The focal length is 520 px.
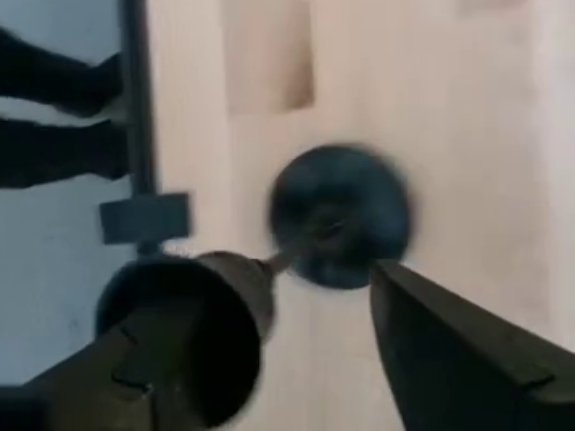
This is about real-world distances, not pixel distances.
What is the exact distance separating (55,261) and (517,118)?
1367 millimetres

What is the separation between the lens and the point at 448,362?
0.253ft

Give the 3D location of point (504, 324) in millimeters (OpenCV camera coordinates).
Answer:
(31, 16, 80)

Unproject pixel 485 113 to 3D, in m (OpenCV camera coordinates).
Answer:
(0.085, -0.045, 0.232)

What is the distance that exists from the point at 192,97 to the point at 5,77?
2.507ft

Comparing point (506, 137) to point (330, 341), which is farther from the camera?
point (330, 341)

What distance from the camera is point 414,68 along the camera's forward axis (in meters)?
0.24

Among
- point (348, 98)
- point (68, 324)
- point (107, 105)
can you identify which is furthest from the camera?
point (68, 324)

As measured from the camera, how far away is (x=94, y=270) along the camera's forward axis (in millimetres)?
1332

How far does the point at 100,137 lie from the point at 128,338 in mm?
1103

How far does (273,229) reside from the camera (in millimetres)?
263

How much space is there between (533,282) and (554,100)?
7.7 centimetres

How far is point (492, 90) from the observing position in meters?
0.23

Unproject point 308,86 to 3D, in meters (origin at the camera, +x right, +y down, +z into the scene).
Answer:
(0.010, -0.064, 0.256)

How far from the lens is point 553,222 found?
0.745 ft

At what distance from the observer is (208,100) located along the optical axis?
0.897 feet

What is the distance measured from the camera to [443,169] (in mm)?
239

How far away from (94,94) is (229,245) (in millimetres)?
1032

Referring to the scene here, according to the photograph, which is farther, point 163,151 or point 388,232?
point 163,151

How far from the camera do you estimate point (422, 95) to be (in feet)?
0.79

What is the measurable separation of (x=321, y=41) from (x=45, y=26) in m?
1.40

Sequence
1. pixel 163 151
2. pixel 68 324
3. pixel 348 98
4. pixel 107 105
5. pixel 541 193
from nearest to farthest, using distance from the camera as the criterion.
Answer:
pixel 541 193 → pixel 348 98 → pixel 163 151 → pixel 107 105 → pixel 68 324
